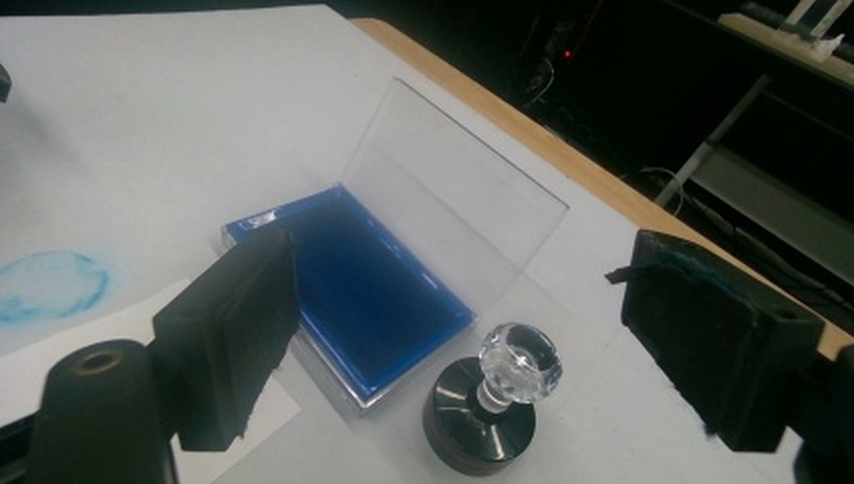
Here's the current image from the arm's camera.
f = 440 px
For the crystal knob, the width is 1.3in.
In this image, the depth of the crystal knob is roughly 7.1in.
